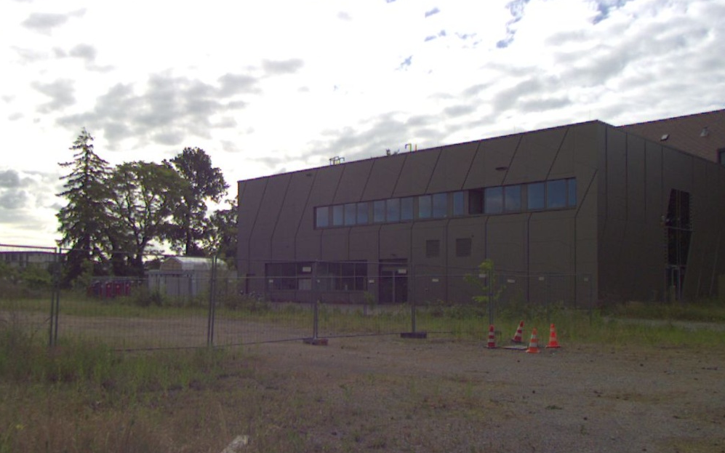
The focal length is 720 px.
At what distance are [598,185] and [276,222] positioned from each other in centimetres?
2495

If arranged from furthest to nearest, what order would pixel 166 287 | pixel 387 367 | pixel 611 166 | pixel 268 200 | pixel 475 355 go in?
pixel 268 200 > pixel 166 287 > pixel 611 166 > pixel 475 355 > pixel 387 367

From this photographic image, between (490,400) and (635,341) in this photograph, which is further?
(635,341)

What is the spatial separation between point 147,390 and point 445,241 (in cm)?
3873

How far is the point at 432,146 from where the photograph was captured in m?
48.4

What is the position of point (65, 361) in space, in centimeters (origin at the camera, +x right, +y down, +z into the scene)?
(-442, 192, 1015)

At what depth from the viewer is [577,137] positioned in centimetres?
4249

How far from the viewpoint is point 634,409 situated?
358 inches

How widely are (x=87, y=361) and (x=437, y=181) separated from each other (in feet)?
127

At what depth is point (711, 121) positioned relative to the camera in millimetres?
82671

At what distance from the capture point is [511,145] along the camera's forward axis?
149 feet

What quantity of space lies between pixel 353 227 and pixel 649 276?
18.7 m

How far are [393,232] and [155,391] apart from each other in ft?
135

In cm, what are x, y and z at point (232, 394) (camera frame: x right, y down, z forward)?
(-173, 216, 938)

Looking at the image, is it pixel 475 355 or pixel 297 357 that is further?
pixel 475 355

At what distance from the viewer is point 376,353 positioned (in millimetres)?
15434

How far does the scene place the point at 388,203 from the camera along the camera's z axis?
5322cm

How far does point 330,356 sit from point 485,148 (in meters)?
33.3

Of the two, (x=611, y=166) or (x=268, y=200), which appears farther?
(x=268, y=200)

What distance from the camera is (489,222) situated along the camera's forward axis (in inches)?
1791

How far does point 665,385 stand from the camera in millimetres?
11487

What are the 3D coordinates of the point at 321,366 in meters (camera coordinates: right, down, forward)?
(-0.75, 2.42, 12.99)

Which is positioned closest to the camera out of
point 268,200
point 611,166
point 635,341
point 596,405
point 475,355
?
point 596,405
